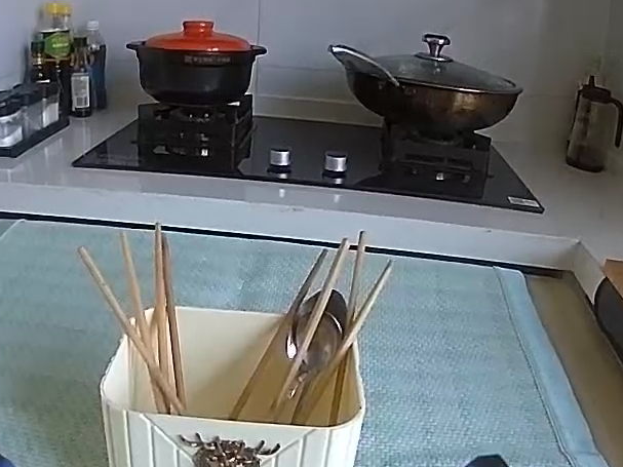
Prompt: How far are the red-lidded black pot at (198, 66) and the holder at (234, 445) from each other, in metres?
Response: ~0.814 metres

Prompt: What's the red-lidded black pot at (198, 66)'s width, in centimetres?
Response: ~20.6 centimetres

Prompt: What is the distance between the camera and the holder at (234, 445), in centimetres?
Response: ~36.0 centimetres

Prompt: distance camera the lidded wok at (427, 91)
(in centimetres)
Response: ~91.9 centimetres

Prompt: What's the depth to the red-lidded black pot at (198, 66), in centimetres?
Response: ~102.7 centimetres

